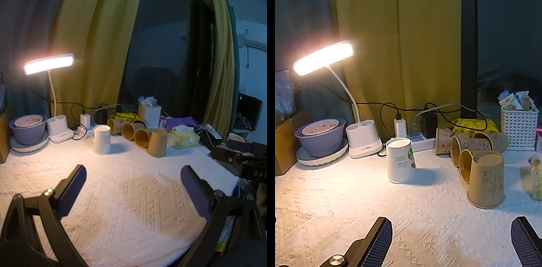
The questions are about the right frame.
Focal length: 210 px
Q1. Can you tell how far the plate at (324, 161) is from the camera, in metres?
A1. 0.552 m

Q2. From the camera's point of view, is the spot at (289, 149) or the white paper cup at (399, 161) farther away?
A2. The spot at (289, 149)

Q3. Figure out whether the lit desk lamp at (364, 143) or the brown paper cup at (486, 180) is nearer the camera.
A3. The brown paper cup

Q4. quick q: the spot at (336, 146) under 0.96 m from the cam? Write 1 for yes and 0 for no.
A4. 1

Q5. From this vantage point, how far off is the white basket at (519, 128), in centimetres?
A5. 49.0 cm

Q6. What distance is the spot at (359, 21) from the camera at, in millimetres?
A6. 507 mm

